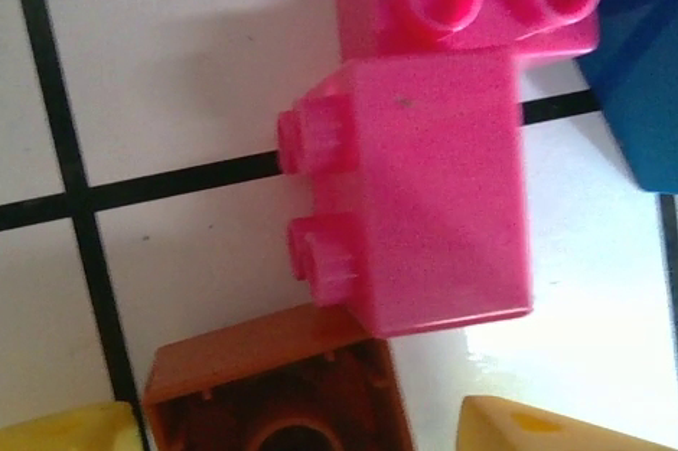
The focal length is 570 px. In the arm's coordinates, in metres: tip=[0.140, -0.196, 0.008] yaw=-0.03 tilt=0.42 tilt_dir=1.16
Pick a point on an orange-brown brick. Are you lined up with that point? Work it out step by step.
Orange-brown brick: at (293, 450)
Where the gripper would land: (291, 422)
Error right in the image ≈ -0.001 m
Error up in the image ≈ 0.000 m
Image right, in the arm's axes = (cos(yaw), sin(yaw)) = (cos(-0.03), sin(-0.03)) = (1.000, -0.030)
Image up, in the arm's axes = (-sin(yaw), cos(yaw)) = (0.030, 1.000)
Move = error right · image right + error up · image up = -0.001 · (1.000, -0.030) + 0.000 · (0.030, 1.000) = (-0.001, 0.000) m
Goal = tip + move = (0.140, -0.196) + (-0.001, 0.000) = (0.139, -0.196) m
Distance to move = √((-0.001)² + 0.000²) = 0.001 m
Lined up (within 0.02 m)? 0.001 < 0.02, so yes
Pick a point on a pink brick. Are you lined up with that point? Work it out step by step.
Pink brick: at (421, 198)
Where the gripper would land: (291, 422)
Error right in the image ≈ 0.009 m
Error up in the image ≈ 0.038 m
Image right, in the arm's axes = (cos(yaw), sin(yaw)) = (cos(-0.03), sin(-0.03)) = (1.000, -0.030)
Image up, in the arm's axes = (-sin(yaw), cos(yaw)) = (0.030, 1.000)
Move = error right · image right + error up · image up = 0.009 · (1.000, -0.030) + 0.038 · (0.030, 1.000) = (0.010, 0.038) m
Goal = tip + move = (0.140, -0.196) + (0.010, 0.038) = (0.150, -0.158) m
Distance to move = √(0.010² + 0.038²) = 0.039 m
Lined up (within 0.02 m)? 0.039 ≥ 0.02, so no
